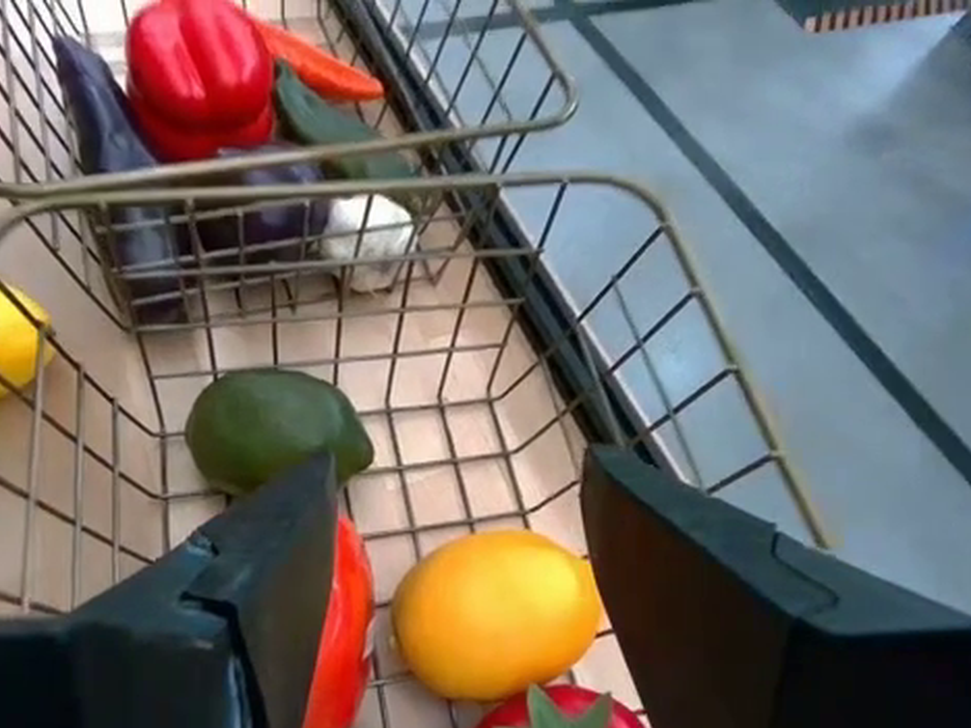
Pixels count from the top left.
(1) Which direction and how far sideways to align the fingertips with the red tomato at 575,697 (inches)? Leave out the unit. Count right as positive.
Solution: 2.0
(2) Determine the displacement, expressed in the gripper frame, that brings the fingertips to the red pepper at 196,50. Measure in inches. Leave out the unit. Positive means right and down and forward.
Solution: [-4.2, -3.5, 10.8]
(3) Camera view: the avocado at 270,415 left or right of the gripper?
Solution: left
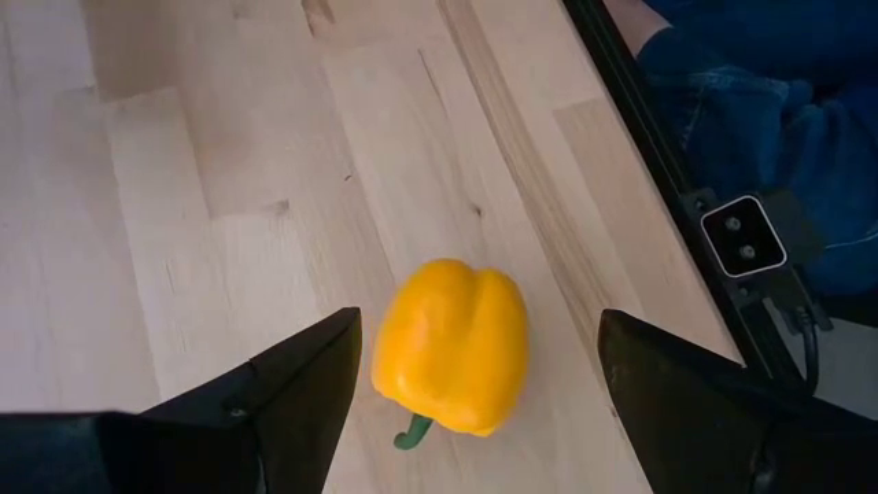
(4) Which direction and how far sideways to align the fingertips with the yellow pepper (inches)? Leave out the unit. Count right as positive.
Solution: -0.3
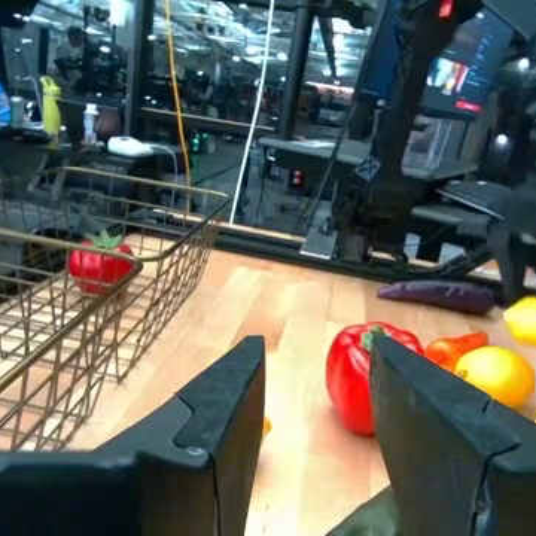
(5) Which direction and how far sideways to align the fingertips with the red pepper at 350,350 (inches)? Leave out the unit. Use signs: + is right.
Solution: 1.8
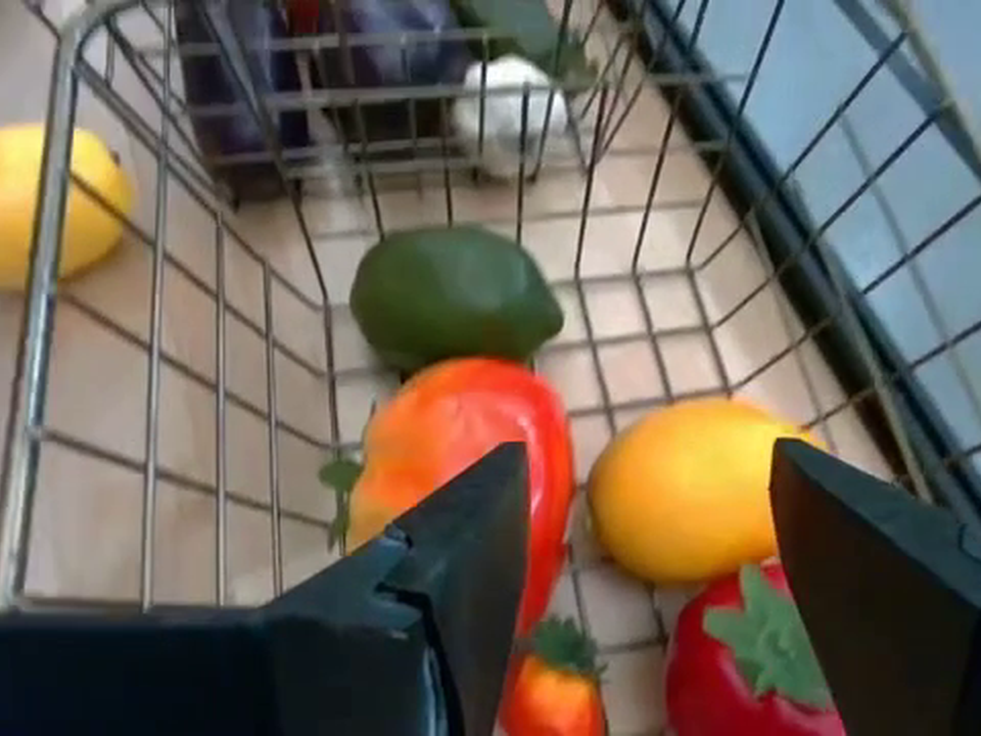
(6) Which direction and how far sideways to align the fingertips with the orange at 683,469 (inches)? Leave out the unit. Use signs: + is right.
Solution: 0.8
